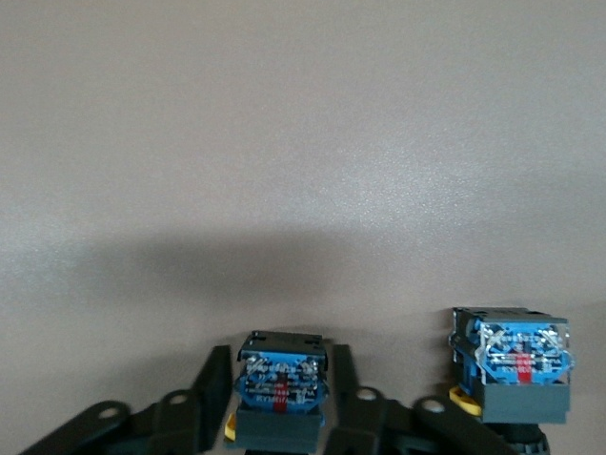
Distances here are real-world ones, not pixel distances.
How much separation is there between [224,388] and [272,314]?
38 mm

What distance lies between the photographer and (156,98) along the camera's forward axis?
168 millimetres

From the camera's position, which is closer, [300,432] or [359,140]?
[300,432]

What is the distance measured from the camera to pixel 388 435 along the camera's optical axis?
10.3 cm

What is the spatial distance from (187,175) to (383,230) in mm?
93

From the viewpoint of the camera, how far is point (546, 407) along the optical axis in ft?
0.444

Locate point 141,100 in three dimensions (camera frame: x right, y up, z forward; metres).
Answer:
(-0.074, 0.058, 0.169)

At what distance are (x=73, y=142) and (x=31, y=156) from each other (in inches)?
0.82

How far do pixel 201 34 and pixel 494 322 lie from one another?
175mm

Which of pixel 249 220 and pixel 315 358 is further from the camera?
pixel 249 220

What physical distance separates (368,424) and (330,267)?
78 millimetres

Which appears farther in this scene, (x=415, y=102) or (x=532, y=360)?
(x=415, y=102)

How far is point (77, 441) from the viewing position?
0.310 feet

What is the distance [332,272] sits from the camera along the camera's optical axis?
0.547 ft

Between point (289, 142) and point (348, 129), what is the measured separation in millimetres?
27

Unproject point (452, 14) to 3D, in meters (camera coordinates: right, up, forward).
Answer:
(0.068, 0.096, 0.166)

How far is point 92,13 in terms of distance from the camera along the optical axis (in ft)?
0.554

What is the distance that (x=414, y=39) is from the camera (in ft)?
0.544

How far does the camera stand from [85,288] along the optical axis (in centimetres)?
16.9

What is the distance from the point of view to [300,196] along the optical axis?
0.167 meters

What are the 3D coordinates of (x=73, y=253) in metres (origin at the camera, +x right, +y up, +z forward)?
(-0.106, -0.012, 0.169)
